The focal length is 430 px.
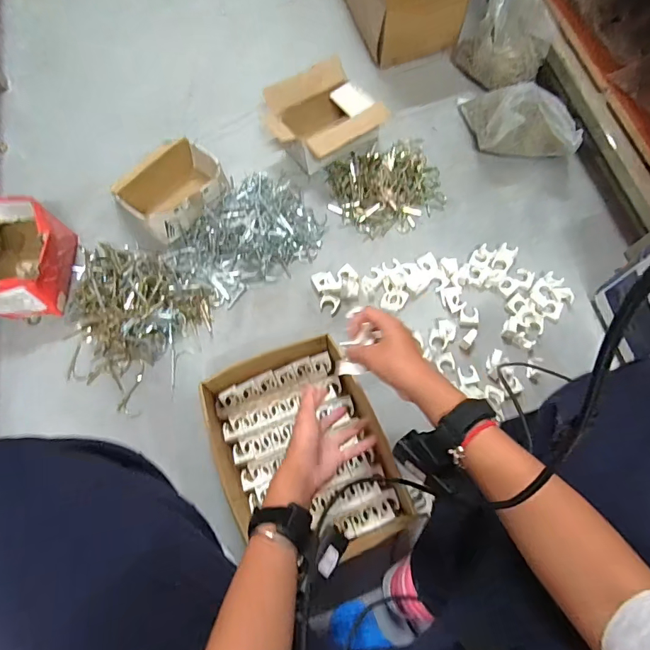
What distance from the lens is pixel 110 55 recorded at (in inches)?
40.92

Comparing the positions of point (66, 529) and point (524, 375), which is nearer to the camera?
point (66, 529)

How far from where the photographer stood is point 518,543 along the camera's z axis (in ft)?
1.162

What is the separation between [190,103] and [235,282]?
0.490 metres

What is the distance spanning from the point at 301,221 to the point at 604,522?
2.239 feet

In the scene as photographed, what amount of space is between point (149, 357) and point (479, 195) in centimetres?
72.6

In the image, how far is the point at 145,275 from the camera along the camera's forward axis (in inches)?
31.04

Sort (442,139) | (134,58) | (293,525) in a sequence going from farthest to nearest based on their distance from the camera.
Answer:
(134,58), (442,139), (293,525)

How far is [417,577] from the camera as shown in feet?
1.808

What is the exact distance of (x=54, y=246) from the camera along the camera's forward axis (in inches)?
29.10

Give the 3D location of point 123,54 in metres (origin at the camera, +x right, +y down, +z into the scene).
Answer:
(-0.491, -0.659, 1.042)

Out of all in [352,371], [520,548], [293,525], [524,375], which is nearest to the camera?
[520,548]

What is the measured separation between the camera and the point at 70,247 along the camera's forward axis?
2.662 feet

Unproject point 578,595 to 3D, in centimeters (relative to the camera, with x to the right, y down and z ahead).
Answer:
(18.4, 19.6, 31.0)

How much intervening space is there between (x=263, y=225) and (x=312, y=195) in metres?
0.130

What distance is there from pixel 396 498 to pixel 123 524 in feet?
1.305

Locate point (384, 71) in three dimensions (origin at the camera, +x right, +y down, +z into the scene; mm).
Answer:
(138, -591, 996)

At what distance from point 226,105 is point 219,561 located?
0.929 metres

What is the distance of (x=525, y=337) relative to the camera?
0.762 meters

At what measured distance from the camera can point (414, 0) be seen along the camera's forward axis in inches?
33.61

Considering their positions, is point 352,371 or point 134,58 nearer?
point 352,371

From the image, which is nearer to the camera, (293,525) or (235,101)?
(293,525)

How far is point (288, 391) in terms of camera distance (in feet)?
2.371
